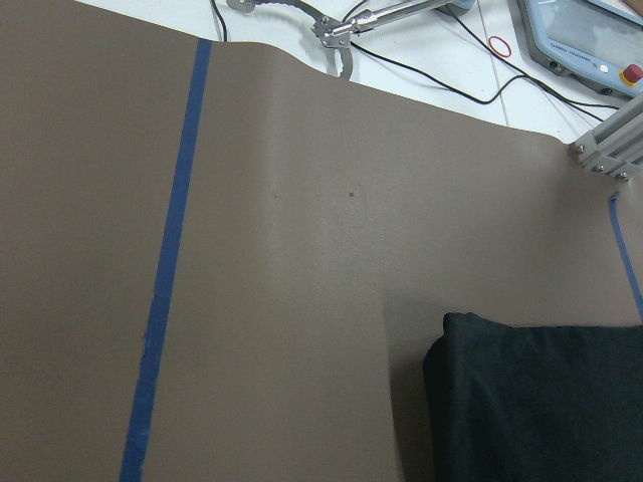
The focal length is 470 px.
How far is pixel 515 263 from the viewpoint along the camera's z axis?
14.81 inches

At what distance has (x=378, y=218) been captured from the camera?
0.345 meters

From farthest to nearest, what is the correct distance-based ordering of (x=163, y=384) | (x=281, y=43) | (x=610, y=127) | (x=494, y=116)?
(x=494, y=116) → (x=281, y=43) → (x=610, y=127) → (x=163, y=384)

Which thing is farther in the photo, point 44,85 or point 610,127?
point 610,127

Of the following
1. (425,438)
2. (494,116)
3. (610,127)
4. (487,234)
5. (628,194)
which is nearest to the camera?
(425,438)

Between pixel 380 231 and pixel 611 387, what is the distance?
0.214m

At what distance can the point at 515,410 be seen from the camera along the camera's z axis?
1.029 ft

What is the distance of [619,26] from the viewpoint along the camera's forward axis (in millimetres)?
842

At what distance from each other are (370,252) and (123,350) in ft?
0.556

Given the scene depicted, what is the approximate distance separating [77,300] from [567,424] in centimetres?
32.3

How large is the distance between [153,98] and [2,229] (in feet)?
0.421

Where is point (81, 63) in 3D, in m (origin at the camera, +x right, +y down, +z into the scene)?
(-0.161, -0.121, 0.312)

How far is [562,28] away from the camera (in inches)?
29.85

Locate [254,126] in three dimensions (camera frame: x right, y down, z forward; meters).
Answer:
(-0.049, -0.086, 0.341)

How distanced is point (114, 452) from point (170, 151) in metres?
0.182

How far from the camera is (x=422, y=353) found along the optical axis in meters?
0.309

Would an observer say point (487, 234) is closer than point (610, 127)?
Yes

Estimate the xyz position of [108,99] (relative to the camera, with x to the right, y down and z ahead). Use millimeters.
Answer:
(-141, -95, 308)

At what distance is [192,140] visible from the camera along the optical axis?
31.7 centimetres

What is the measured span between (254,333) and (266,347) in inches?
0.43

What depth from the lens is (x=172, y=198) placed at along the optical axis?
0.293 m

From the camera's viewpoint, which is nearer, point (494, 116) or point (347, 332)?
point (347, 332)

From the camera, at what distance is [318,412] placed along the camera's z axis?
0.267m
